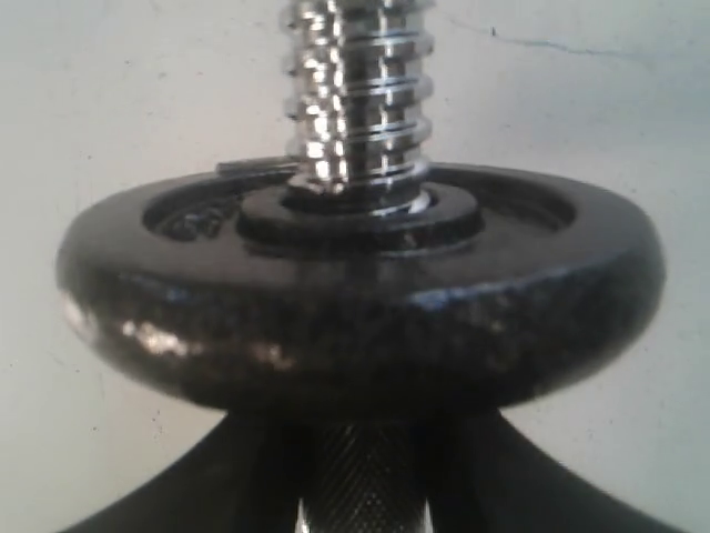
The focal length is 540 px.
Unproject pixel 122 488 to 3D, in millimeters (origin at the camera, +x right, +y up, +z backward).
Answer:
(-76, -81, -181)

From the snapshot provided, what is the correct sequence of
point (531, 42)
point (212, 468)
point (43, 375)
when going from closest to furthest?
point (212, 468), point (531, 42), point (43, 375)

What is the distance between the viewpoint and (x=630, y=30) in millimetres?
143

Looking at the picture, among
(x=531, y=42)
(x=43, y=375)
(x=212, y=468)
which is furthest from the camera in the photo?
(x=43, y=375)

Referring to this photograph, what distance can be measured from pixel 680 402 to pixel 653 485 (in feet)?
0.09

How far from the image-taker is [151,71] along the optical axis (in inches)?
6.25

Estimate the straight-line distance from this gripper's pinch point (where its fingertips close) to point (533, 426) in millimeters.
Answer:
74

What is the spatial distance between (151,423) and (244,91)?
108 millimetres

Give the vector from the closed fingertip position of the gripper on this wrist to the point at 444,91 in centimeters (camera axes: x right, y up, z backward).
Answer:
(2.4, 7.3, -3.2)

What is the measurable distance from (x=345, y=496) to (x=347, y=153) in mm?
54

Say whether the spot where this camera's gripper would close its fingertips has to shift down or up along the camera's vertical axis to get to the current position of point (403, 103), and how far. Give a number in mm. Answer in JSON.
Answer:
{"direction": "up", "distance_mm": 52}

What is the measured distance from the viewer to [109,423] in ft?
0.58

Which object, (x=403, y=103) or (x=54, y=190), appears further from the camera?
(x=54, y=190)

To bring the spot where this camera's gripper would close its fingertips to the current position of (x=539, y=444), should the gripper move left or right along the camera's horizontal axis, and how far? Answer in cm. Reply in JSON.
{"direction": "right", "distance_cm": 5.5}

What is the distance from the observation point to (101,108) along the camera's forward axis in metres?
0.16

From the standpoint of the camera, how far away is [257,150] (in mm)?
159

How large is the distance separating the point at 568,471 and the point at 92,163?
0.491 feet

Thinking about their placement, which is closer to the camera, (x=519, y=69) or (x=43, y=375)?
(x=519, y=69)

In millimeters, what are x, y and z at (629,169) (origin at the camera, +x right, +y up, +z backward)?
(74, 19, -148)

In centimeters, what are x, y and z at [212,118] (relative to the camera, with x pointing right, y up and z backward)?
(-4.1, 3.6, -15.9)

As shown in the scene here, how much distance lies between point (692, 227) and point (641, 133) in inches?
1.13

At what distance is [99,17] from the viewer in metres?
0.16

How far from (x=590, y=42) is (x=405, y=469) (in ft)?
0.39

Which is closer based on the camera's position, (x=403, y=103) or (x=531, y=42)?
(x=403, y=103)

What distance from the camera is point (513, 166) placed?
5.99 inches

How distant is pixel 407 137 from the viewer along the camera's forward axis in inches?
3.14

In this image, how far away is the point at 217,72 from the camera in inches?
6.18
